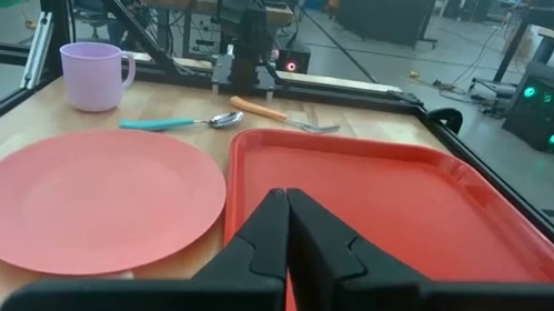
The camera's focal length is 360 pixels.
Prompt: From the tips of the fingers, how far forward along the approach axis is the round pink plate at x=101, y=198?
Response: Approximately 24.1 centimeters.

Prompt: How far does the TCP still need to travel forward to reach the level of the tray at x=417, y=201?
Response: That'd be 31.0 centimeters.

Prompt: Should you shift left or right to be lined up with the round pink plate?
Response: The round pink plate? left.

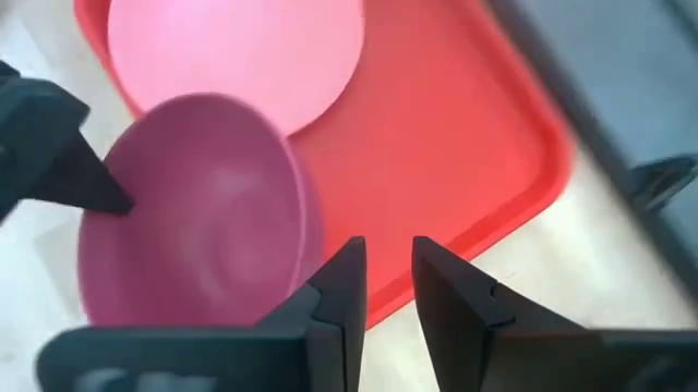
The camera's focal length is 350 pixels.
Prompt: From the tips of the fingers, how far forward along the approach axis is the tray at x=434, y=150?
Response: Approximately 25.3 centimeters.

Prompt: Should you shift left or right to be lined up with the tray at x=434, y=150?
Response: The tray at x=434, y=150? right.

